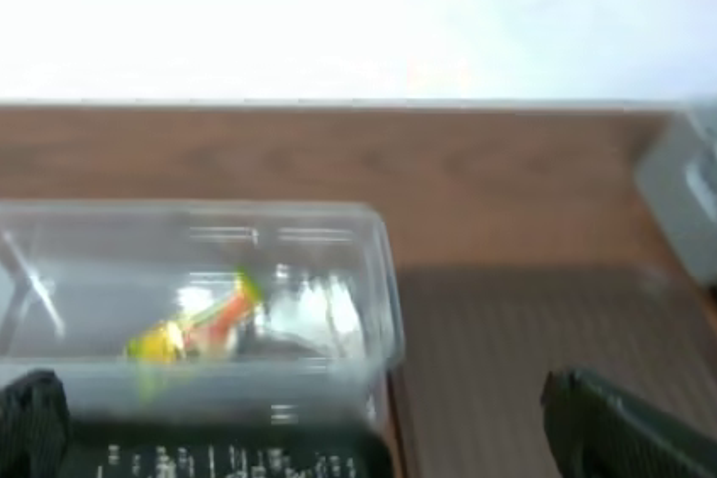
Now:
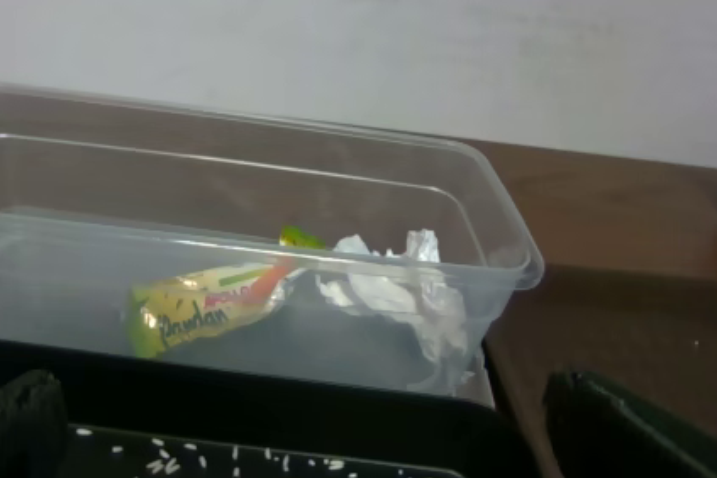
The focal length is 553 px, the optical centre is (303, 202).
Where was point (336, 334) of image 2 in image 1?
[268, 380]
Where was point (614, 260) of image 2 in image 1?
[515, 239]
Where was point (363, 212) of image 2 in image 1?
[298, 250]
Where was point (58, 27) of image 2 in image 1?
[29, 51]
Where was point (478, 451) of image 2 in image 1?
[364, 443]
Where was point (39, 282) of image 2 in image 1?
[67, 373]
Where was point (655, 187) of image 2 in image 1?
[576, 143]
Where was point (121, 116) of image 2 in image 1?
[99, 208]
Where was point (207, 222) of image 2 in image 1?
[180, 261]
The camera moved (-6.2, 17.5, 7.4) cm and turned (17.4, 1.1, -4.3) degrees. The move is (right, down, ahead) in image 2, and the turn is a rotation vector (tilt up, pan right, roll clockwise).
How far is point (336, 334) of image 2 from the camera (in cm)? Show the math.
Match in image 1: (268, 380)
Lens distortion: small
Corrected for the turn = (268, 380) rotated by (-17.4, -1.1, 4.3) degrees = (228, 589)
Shift in y = 589 - 334 = 255 px
Pixels from centre = 589 - 202 = 387 px
Depth = (focal length * move down - pixels from centre * move ahead) / shift = (553 * 17.5 - 387 * 7.4) / 255 = (9677.5 - 2863.8) / 255 = 6813.7 / 255 = 26.7 cm
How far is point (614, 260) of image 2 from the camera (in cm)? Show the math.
Match in image 1: (515, 239)
Lens distortion: small
Corrected for the turn = (515, 239) rotated by (-17.4, -1.1, 4.3) degrees = (508, 433)
Shift in y = 433 - 260 = 173 px
Pixels from centre = 433 - 202 = 231 px
Depth = (focal length * move down - pixels from centre * move ahead) / shift = (553 * 17.5 - 231 * 7.4) / 173 = (9677.5 - 1709.4) / 173 = 7968.1 / 173 = 46.1 cm
